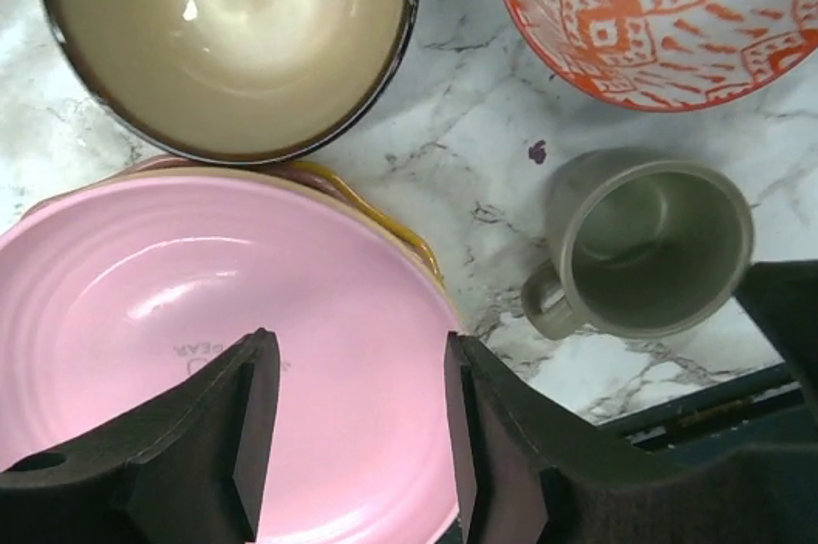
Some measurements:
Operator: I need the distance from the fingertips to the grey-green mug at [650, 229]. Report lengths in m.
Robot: The separation between the fingertips and the grey-green mug at [650, 229] measures 0.159m.
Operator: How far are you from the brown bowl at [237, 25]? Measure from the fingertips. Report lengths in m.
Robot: The brown bowl at [237, 25] is located 0.144m from the end effector's fingertips.
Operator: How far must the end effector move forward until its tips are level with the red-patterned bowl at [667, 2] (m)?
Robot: Measured along the approach axis, the fingertips are short of the red-patterned bowl at [667, 2] by 0.134m.
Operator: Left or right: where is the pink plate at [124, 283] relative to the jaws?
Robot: The pink plate at [124, 283] is positioned to the gripper's left.
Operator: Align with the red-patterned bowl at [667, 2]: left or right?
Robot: With the gripper as reference, the red-patterned bowl at [667, 2] sits to the right.
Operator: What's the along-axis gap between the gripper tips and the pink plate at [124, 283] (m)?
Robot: Depth-wise, along the approach, the pink plate at [124, 283] lies in front of the fingers by 0.057m.
